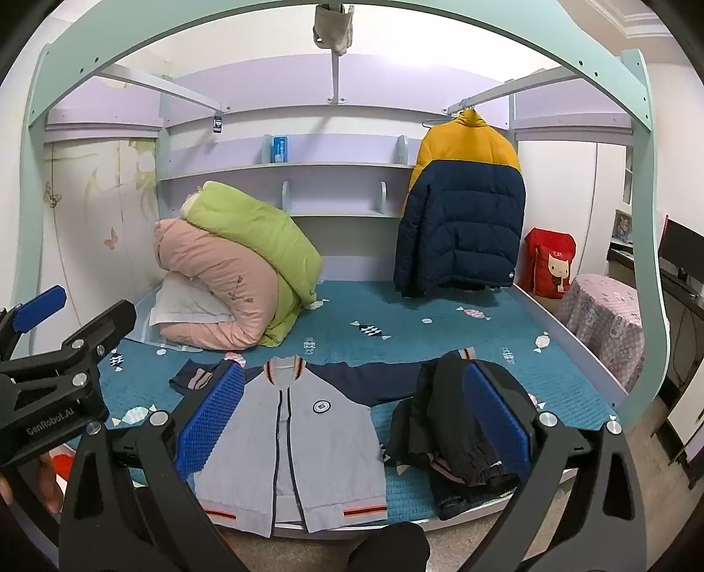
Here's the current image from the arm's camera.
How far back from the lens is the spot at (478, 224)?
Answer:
1033 millimetres.
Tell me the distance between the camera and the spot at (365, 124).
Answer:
1159 millimetres.
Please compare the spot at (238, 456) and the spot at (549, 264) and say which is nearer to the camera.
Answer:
The spot at (238, 456).
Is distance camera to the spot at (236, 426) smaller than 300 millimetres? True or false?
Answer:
False.
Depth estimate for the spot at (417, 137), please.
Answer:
1181 millimetres.
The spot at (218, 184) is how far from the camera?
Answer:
906 millimetres.
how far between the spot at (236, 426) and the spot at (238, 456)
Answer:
100 millimetres.
